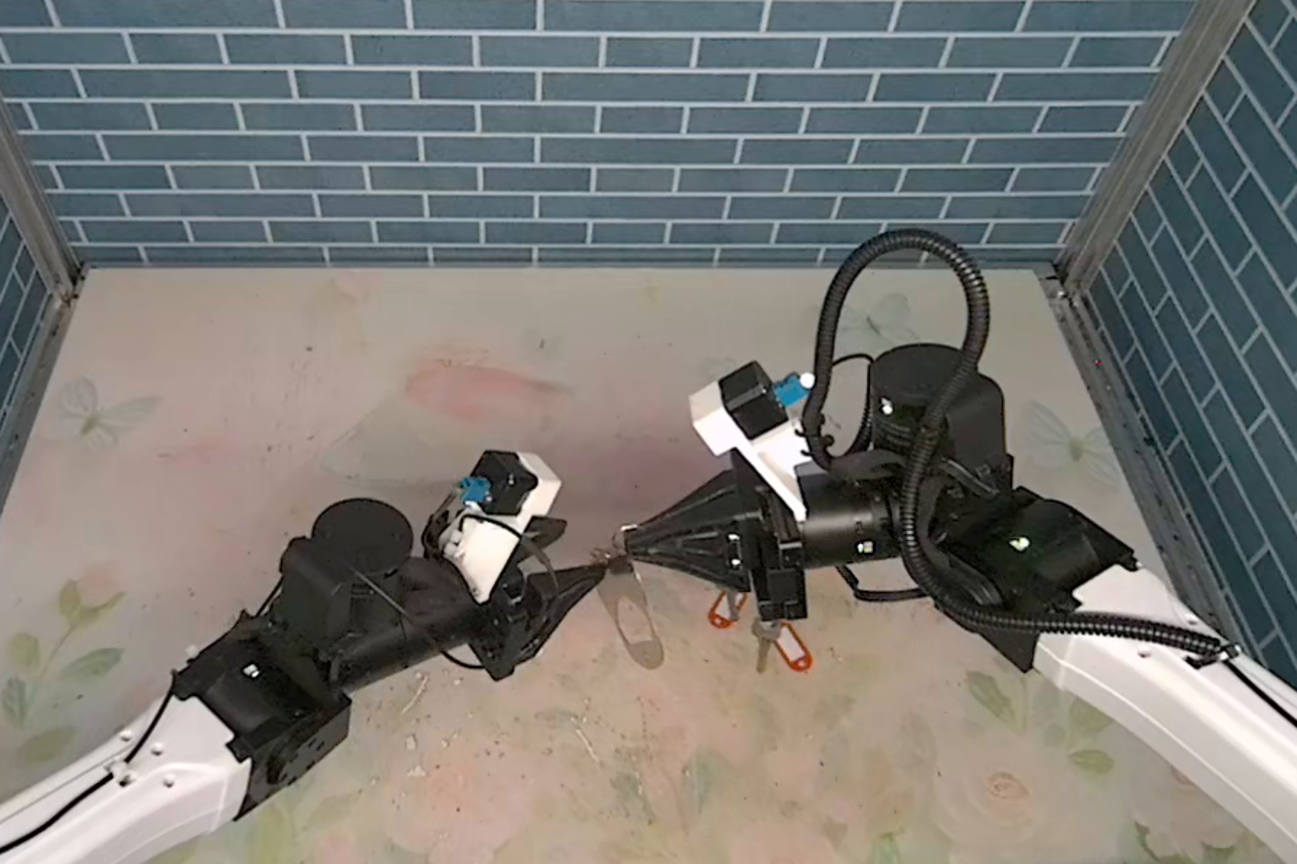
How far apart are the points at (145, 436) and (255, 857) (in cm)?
44.3
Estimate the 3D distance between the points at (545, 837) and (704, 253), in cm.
69.1
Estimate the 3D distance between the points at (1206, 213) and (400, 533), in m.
0.902
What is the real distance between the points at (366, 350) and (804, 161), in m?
0.518
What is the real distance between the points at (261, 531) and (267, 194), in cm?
39.3
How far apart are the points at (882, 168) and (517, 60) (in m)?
0.421
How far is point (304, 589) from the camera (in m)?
0.573
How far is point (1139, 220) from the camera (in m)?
1.173
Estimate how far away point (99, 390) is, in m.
1.122
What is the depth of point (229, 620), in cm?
95.5
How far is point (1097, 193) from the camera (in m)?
1.193
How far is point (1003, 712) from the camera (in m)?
0.907
